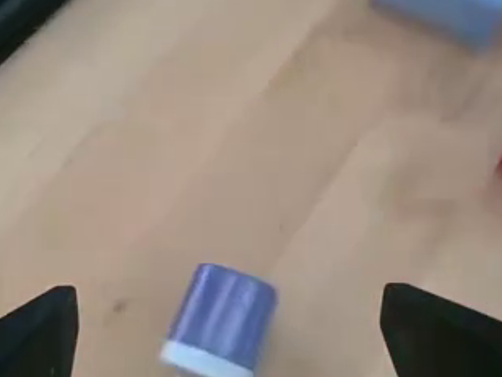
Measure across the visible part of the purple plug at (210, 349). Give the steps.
True size ≈ 2.9 cm
Edge pixels: (167, 334), (258, 366)
Size in pixels = √((258 - 167)² + (366 - 334)²) = 96 px
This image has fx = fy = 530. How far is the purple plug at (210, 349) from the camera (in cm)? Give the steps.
Distance = focal length · true size / size in pixels = 530 · 2.9 / 96 = 16.0 cm
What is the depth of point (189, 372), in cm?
16.0
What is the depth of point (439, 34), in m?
0.24
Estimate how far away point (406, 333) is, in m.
0.10
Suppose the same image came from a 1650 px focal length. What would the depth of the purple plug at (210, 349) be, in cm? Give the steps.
Distance = focal length · true size / size in pixels = 1650 · 2.9 / 96 = 49.8 cm
